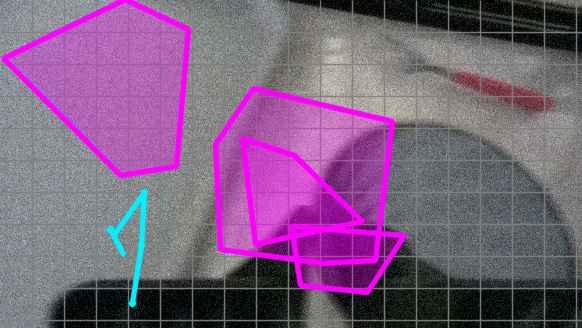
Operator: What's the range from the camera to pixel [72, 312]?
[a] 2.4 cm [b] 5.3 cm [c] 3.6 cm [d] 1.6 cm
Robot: [c] 3.6 cm
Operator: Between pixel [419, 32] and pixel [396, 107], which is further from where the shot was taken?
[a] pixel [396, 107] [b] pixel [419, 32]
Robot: [b] pixel [419, 32]
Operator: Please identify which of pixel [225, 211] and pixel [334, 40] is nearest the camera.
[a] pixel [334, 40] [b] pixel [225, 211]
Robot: [b] pixel [225, 211]
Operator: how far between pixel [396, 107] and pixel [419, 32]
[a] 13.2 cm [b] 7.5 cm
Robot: [a] 13.2 cm
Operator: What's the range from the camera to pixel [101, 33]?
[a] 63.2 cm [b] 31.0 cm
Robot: [b] 31.0 cm
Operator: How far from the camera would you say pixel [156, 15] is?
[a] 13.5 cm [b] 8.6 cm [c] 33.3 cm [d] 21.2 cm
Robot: [c] 33.3 cm
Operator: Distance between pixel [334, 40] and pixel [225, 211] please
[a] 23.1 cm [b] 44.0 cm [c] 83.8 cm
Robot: [a] 23.1 cm
